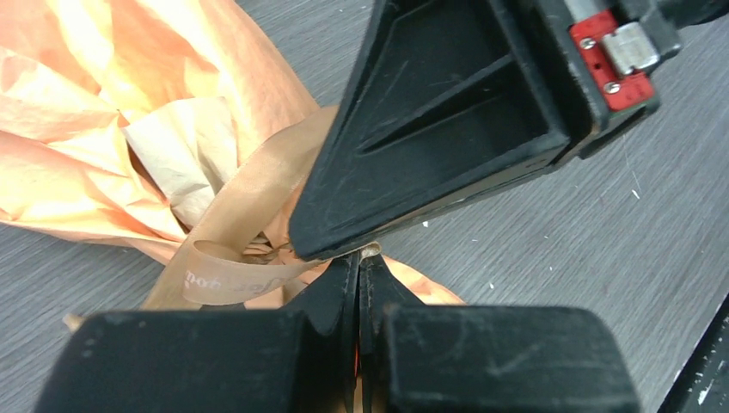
How far back from the lens is the spot at pixel (472, 119)?
Answer:
10.0 centimetres.
Tell me how far into the scene the spot at pixel (49, 44) sits, measured from the camera.
Answer:
16.4 centimetres.
What's the as-the-crow-flies distance from the spot at pixel (150, 217) to the spot at pixel (49, 44)?
Answer:
9.2 centimetres.
Distance of the spot at pixel (522, 41) from the lens?
Answer:
8.5 centimetres.
Determine whether the spot at pixel (315, 216) or the spot at pixel (150, 217) is closer to the camera.
Answer:
The spot at pixel (315, 216).
